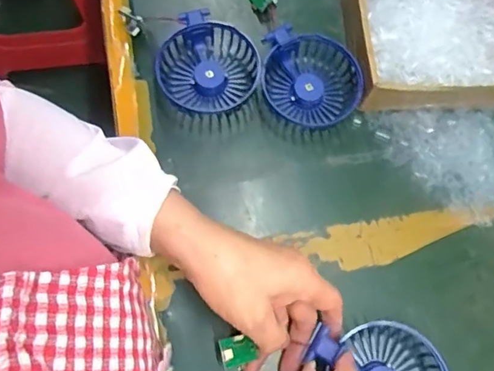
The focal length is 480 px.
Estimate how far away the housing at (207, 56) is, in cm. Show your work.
Opposite edges: (154, 62), (260, 63)
True span ≈ 10.0 cm
Apparent span = √((260 − 154)² + (63 − 62)²) = 106 px
Distance = focal length × true span ÷ apparent span = 480 × 10.0 ÷ 106 = 45.3 cm
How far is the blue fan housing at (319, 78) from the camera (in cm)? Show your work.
Opposite edges: (312, 33), (312, 130)
True span ≈ 9.3 cm
Apparent span = 130 − 33 = 97 px
Distance = focal length × true span ÷ apparent span = 480 × 9.3 ÷ 97 = 46.0 cm
